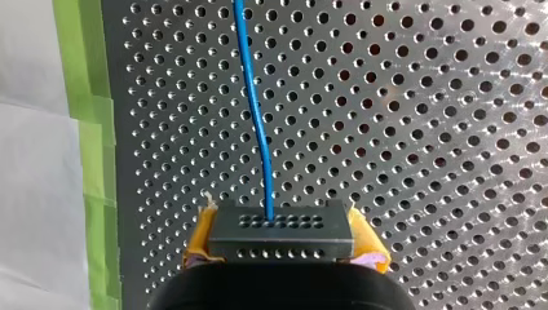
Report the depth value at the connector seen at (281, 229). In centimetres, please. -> Approximately 11.1 centimetres.
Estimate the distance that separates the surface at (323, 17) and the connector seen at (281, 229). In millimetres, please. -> It comes to 228 millimetres.
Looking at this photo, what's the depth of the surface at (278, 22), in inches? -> Its depth is about 11.9 inches.
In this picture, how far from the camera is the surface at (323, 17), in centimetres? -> About 29.5 centimetres from the camera.
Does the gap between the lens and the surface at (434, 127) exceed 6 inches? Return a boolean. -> true
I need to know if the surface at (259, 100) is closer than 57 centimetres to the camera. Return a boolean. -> true
